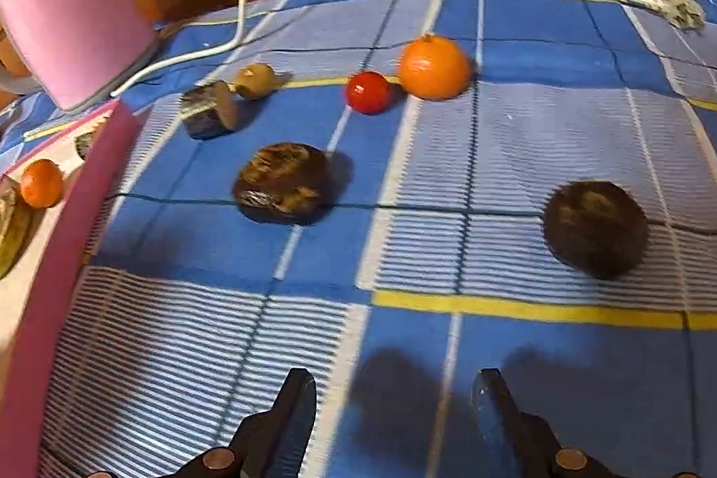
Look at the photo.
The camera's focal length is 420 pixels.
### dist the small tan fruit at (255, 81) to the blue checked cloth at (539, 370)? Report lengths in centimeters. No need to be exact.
Approximately 24 centimeters.

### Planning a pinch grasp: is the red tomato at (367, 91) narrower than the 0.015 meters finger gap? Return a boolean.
False

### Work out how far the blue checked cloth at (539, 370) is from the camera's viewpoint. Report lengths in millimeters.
Roughly 135 millimeters from the viewpoint.

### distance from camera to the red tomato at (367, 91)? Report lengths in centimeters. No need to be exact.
That's 22 centimeters.

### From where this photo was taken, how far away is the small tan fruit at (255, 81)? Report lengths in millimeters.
About 249 millimeters.

